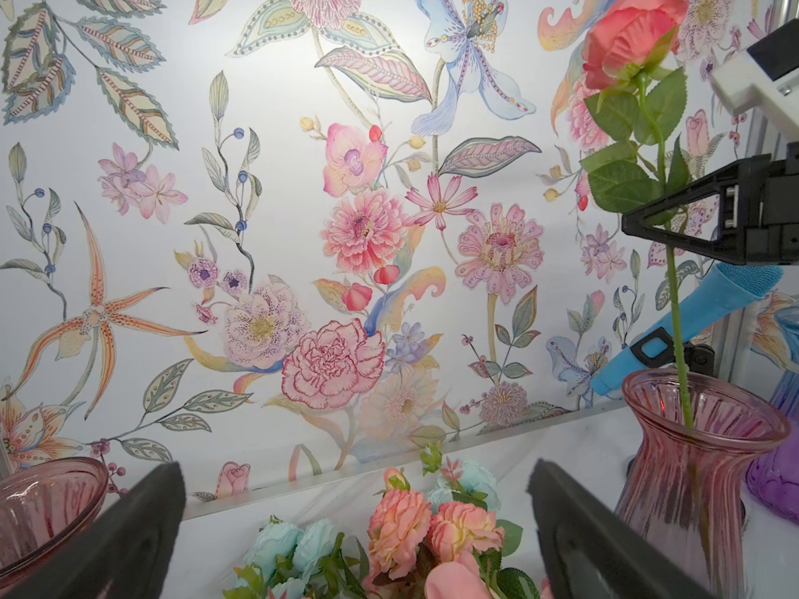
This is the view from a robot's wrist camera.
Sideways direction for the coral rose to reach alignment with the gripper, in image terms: left.
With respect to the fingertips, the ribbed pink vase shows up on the right side of the frame.
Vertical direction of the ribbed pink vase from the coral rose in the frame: down
